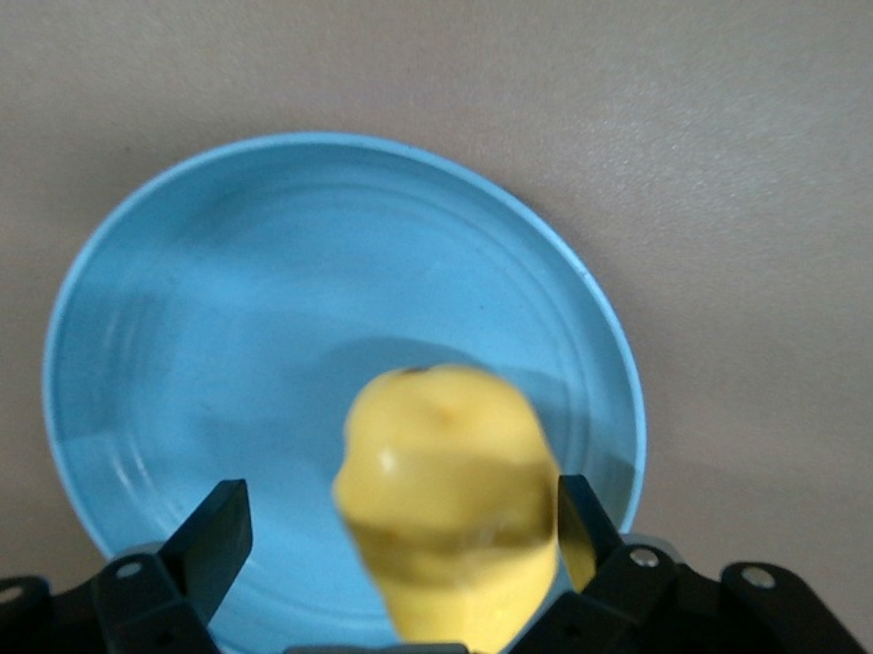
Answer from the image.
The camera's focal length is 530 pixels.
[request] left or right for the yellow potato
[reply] right
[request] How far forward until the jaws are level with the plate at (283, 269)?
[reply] approximately 2.4 cm
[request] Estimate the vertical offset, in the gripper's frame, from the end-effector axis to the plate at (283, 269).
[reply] up by 7.8 cm
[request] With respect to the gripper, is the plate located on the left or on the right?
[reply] left
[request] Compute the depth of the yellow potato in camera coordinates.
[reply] approximately 15.2 cm
